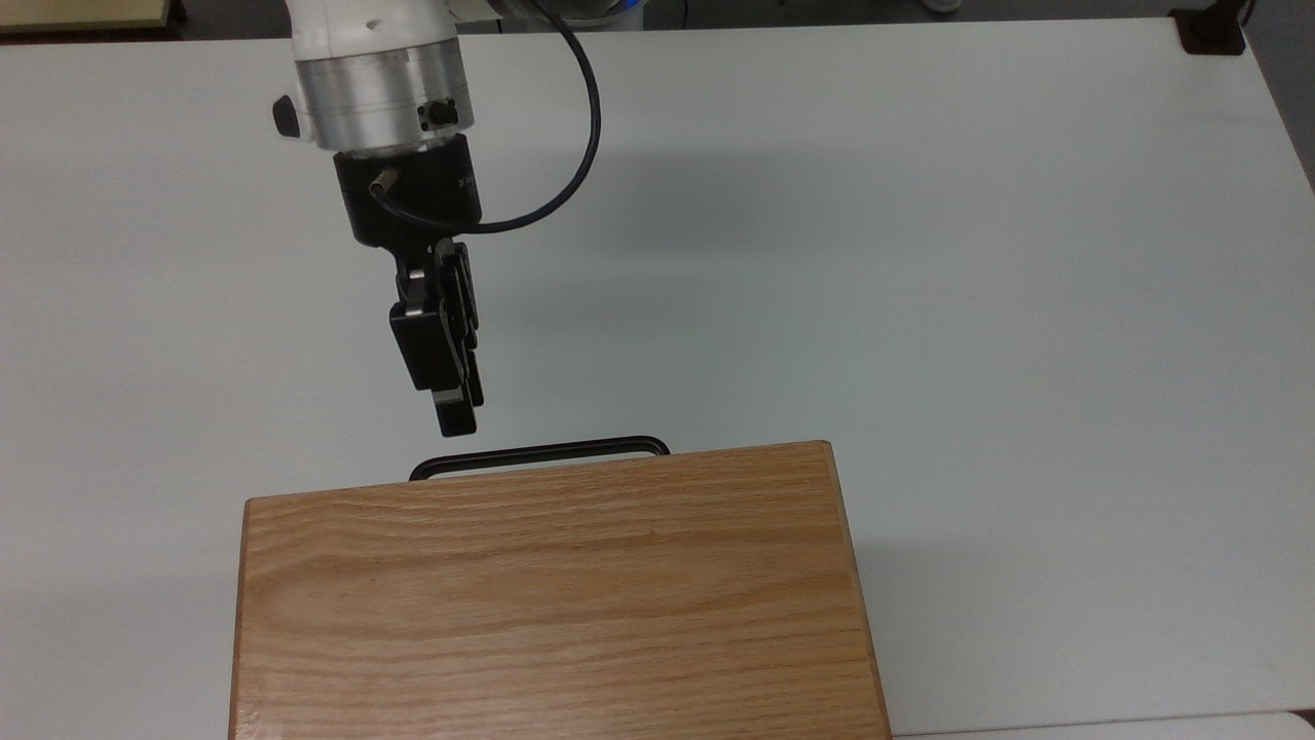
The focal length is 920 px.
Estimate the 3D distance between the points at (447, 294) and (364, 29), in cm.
15.2
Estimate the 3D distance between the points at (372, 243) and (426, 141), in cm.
6.5
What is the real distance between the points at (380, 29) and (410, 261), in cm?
12.3
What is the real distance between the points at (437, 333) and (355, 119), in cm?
11.9
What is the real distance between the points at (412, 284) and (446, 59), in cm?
12.3
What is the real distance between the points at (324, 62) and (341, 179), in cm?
6.7
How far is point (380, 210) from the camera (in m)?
0.504
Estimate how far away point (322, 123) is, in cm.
49.0
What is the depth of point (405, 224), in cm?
50.6
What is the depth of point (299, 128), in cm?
52.9
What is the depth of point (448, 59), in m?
0.491
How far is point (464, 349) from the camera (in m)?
0.599
